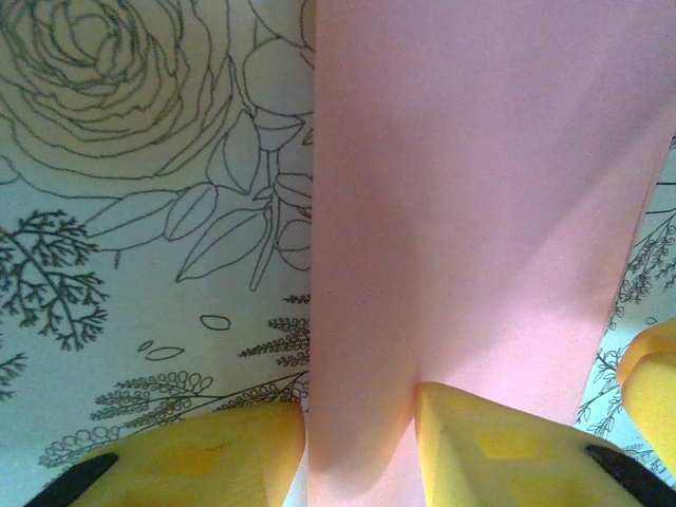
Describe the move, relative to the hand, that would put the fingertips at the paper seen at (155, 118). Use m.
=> I'd say 0.028 m to the left, 0.064 m up and 0.009 m back.
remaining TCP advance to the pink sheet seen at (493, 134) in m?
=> Something like 0.011 m.
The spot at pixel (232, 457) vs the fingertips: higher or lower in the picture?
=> In the picture, the spot at pixel (232, 457) appears lower than the fingertips.
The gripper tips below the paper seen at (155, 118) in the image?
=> Yes.
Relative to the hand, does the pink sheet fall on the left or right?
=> Right, no doubt.
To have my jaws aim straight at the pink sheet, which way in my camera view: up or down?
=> The gripper should go up.
